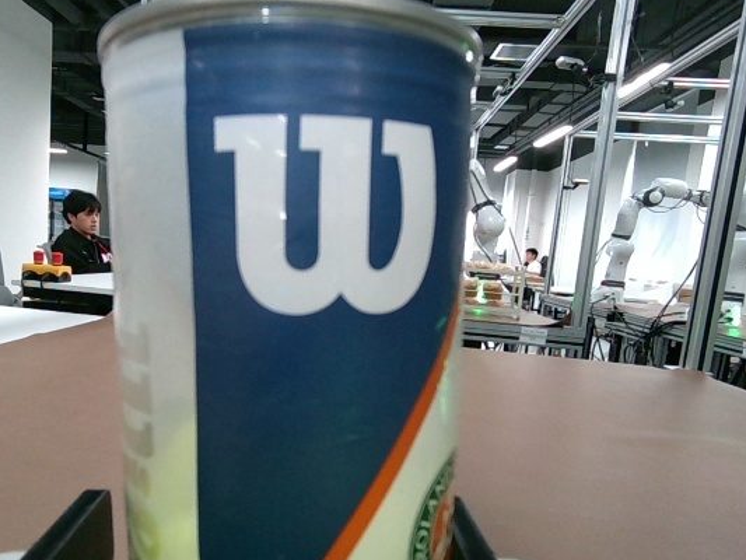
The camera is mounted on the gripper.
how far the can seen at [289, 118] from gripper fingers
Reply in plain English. Measured from the fingertips, the can seen at [289, 118] is 125 mm away.
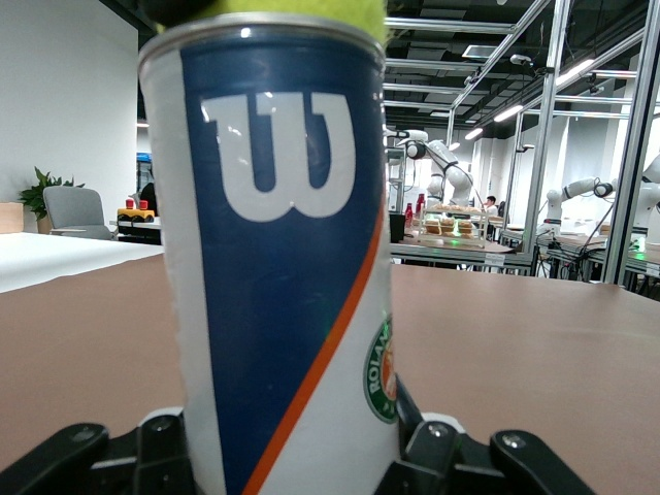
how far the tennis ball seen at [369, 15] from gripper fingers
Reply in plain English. Measured from the fingertips, the tennis ball seen at [369, 15] is 139 mm away.
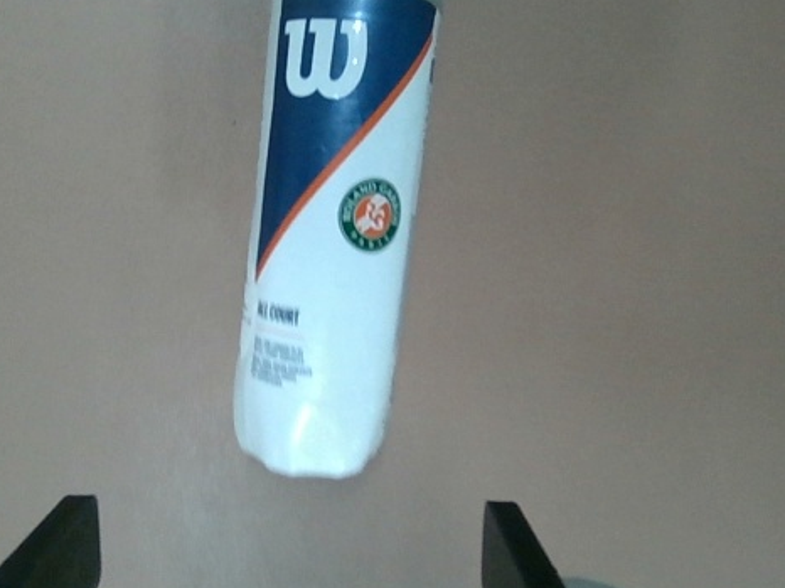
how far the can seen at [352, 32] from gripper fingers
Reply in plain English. Measured from the fingertips, the can seen at [352, 32] is 188 mm away.
